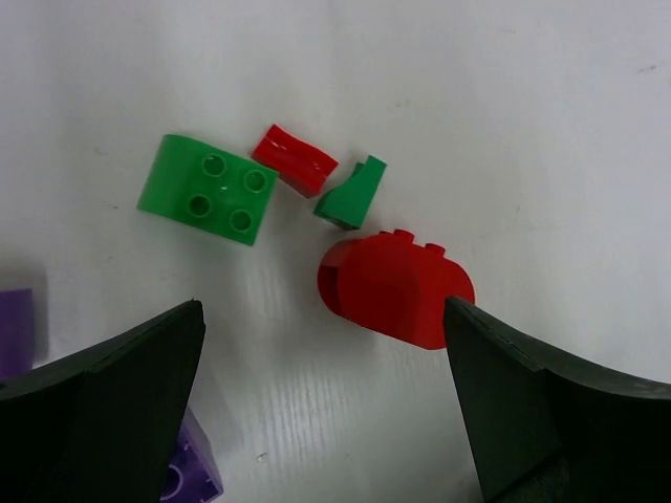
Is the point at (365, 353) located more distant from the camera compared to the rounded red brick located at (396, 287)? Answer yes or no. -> Yes.
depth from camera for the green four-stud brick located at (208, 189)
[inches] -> Somewhere near 6 inches.
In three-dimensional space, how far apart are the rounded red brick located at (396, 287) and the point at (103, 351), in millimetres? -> Approximately 104 millimetres.
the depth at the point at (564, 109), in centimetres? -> I'd estimate 23 centimetres.
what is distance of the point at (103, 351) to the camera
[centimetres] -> 10 centimetres or so.
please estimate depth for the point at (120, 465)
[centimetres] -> Maybe 9 centimetres.
